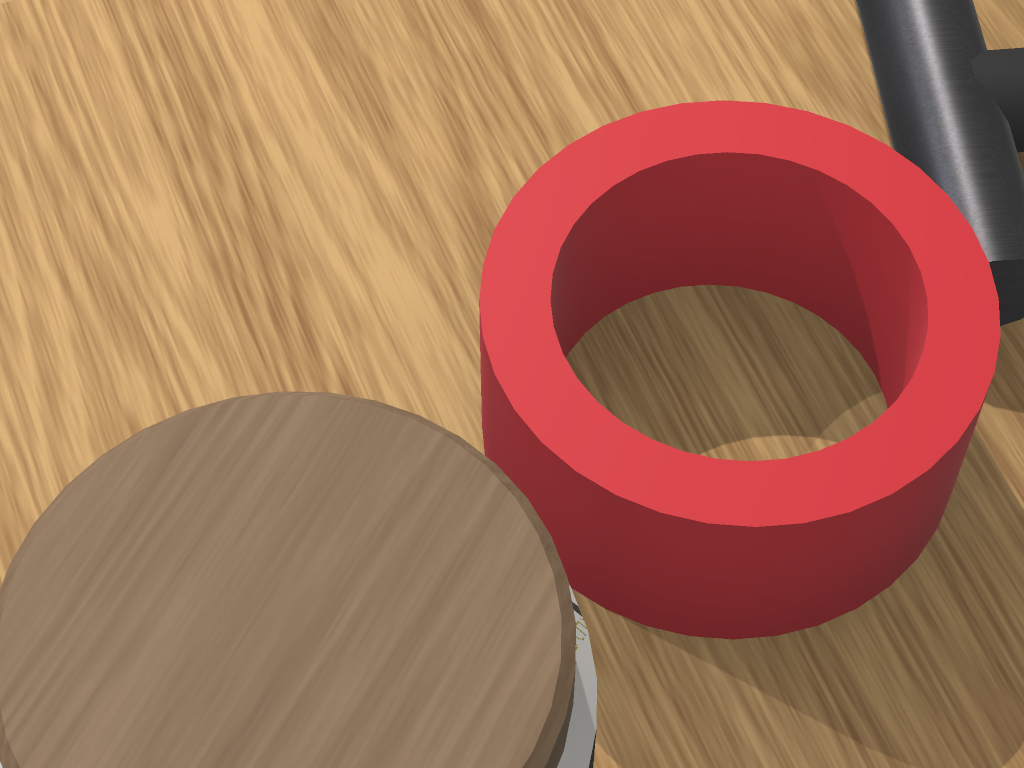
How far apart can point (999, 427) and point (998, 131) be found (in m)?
0.069

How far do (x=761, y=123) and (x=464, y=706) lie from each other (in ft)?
0.677

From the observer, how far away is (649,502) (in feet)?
1.292

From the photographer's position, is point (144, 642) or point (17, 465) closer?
point (144, 642)

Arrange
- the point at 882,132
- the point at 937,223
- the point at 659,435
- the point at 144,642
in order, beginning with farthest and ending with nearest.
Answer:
the point at 882,132 → the point at 659,435 → the point at 937,223 → the point at 144,642

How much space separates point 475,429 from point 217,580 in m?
0.180

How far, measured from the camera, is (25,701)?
27.3cm

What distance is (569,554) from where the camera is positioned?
1.400ft

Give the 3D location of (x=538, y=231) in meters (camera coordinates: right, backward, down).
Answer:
(0.005, -0.429, -0.031)

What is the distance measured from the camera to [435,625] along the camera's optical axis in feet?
0.916

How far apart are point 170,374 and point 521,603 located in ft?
0.670

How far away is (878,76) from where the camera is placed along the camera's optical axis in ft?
1.629

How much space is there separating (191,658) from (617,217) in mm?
195

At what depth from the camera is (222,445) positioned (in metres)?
0.294

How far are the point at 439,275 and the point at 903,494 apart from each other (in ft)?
0.433

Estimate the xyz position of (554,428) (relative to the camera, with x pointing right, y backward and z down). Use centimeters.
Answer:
(0.8, -40.3, 0.9)

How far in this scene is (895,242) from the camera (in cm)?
43.2

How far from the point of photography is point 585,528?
41.3cm

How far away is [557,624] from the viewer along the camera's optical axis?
0.916ft

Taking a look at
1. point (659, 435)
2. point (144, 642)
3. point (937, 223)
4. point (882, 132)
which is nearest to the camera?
point (144, 642)

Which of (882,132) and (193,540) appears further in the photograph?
(882,132)

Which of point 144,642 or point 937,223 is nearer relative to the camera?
point 144,642

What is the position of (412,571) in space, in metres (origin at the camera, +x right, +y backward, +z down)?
(-0.014, -0.284, 0.026)
